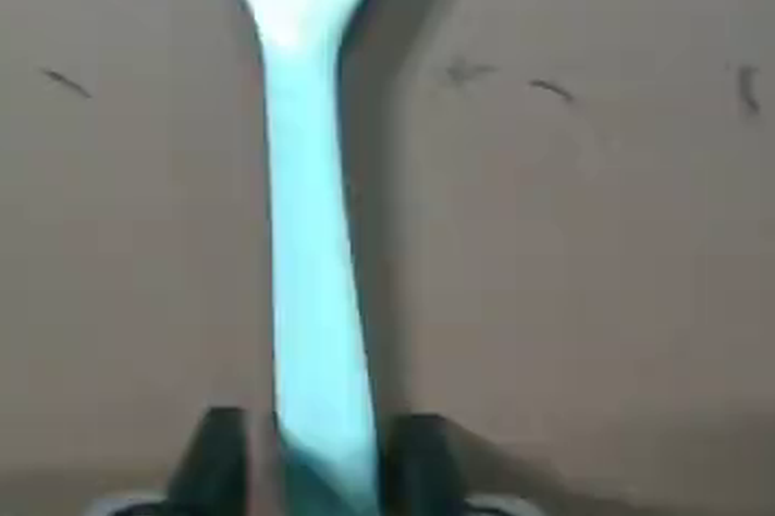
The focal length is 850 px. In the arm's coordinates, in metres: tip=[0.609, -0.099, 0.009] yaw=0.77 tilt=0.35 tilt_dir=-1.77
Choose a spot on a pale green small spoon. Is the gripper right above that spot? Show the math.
Pale green small spoon: pixel (308, 62)
Spot straight below the gripper: (333, 449)
Gap right in the image: about 0.001 m
Gap up in the image: about 0.074 m
Image right, in the arm's axes = (cos(yaw), sin(yaw)) = (cos(0.77), sin(0.77)) = (0.718, 0.696)
Image up, in the arm's axes = (-sin(yaw), cos(yaw)) = (-0.696, 0.718)
Move = gap right * image right + gap up * image up = 0.001 * (0.718, 0.696) + 0.074 * (-0.696, 0.718) = (-0.051, 0.054) m
New position = tip + move = (0.609, -0.099) + (-0.051, 0.054) = (0.558, -0.045) m
Length of the move = sqrt((-0.051)^2 + 0.054^2) = 0.074 m
Lined up (within 0.02 m)? 0.074 >= 0.02, so no
